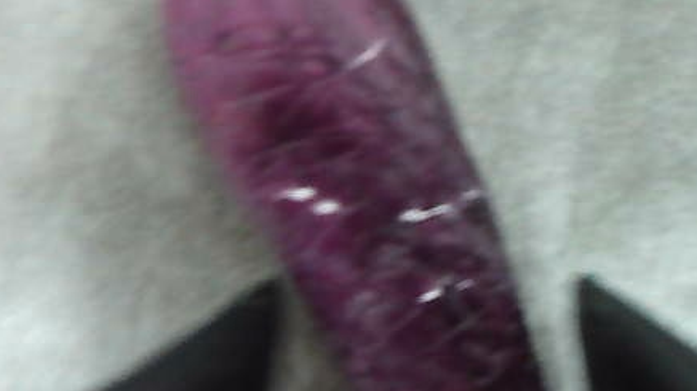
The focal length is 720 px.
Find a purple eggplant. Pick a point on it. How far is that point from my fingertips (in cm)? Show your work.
Where the fingertips would meet: pixel (427, 299), depth: about 13.3 cm
Purple eggplant: pixel (304, 67), depth: about 10.9 cm
Forward = object depth - fingertip depth = 10.9 - 13.3 = -2.4 cm
Right of the fingertips: about -1.8 cm
Down from the fingertips: about -4.0 cm
Distance = sqrt(forward^2 + right^2 + down^2) = sqrt((-2.4)^2 + (-1.8)^2 + (-4.0)^2) = 5.0 cm
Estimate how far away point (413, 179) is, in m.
0.112
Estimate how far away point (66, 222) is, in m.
0.141
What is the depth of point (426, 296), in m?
0.114
